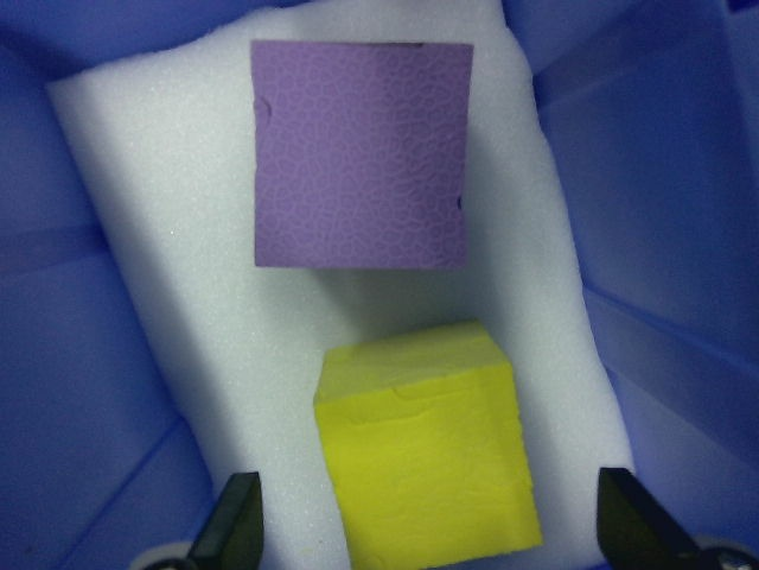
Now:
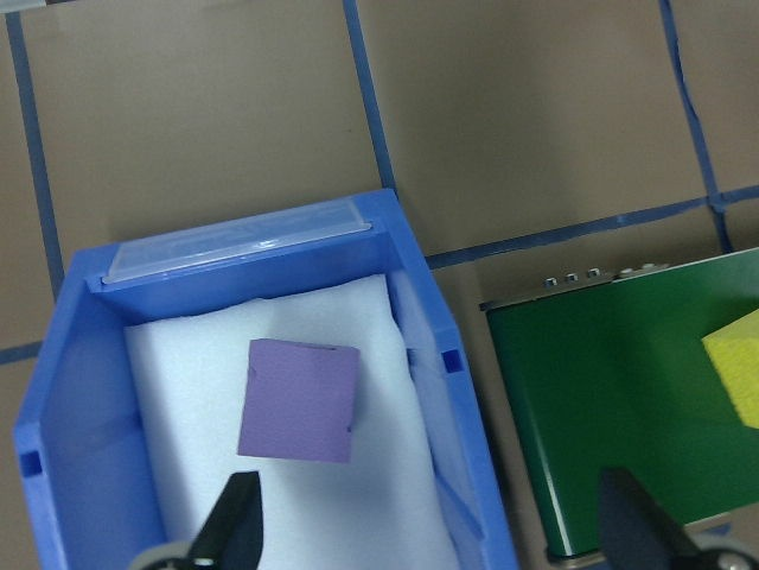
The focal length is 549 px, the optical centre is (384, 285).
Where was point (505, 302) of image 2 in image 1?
out of view
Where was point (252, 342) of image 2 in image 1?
[255, 49]
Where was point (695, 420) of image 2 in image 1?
out of view
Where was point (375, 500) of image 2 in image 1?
[490, 332]
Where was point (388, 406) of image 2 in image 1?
[503, 183]
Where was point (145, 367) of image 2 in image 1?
[93, 148]
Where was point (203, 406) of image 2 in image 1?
[199, 206]
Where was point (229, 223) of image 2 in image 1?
out of view
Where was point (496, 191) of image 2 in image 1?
out of view
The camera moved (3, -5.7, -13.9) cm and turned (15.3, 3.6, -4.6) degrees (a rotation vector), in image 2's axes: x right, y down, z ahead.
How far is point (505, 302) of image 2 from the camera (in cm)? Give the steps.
In image 1: out of view, so can't triangulate
Depth by eye ≈ 33.0 cm
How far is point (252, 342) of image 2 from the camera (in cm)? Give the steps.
In image 1: (255, 49)
Lens distortion: small
With the camera's turn undone = (255, 49) rotated by (-15.3, -3.6, 4.6) degrees = (242, 196)
Shift in y = 196 − 342 = -146 px
Pixels from centre = 196 − 285 = -89 px
Depth = (focal length × move down − pixels from centre × move ahead) ÷ shift = (549 × (-5.7) − (-89) × (-13.9)) ÷ (-146) = (-3129.3 − 1237.1) ÷ (-146) = -4366.4 ÷ (-146) = 29.9 cm
